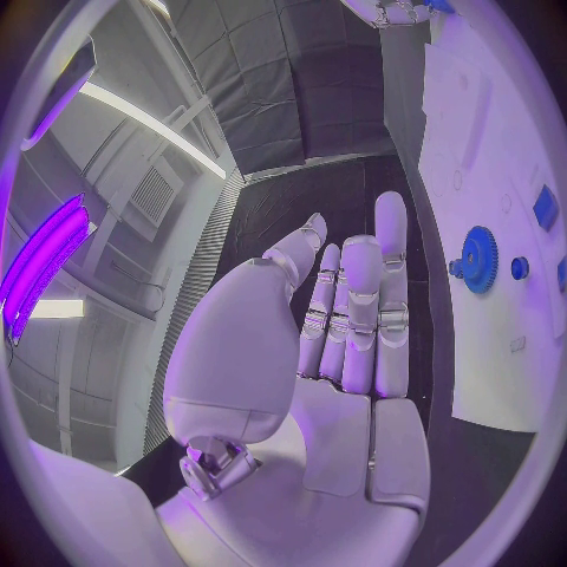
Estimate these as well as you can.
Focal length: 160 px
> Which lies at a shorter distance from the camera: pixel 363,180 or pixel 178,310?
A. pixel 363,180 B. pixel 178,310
A
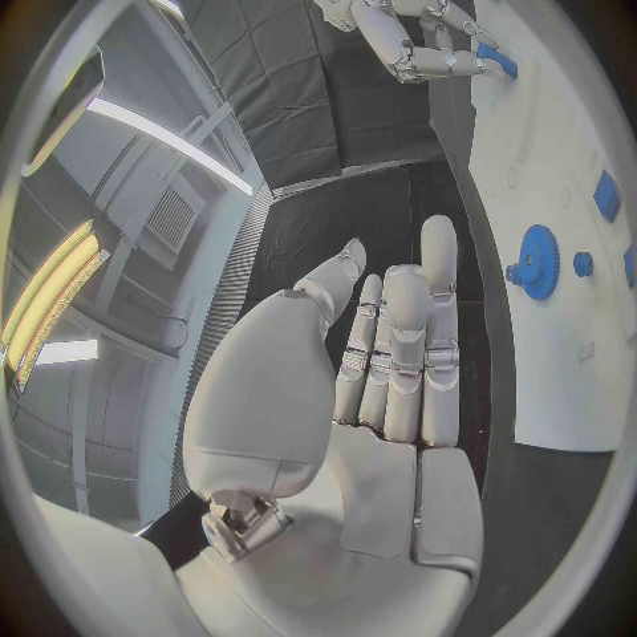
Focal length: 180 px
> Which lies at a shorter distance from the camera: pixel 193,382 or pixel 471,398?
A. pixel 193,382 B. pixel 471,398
B
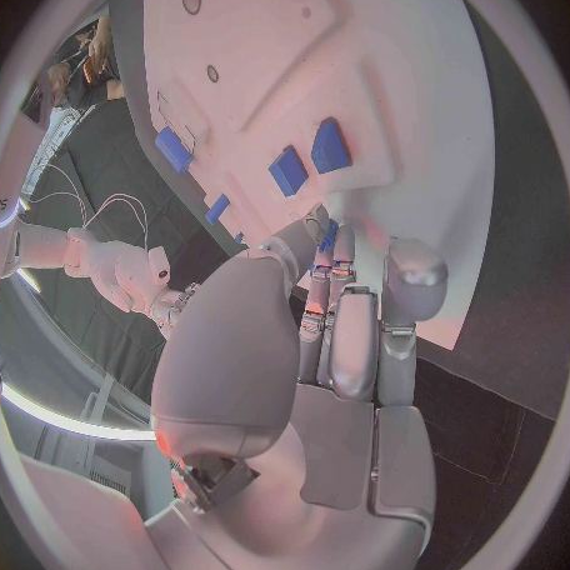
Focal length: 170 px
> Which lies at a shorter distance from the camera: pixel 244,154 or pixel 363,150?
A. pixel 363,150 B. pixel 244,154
A
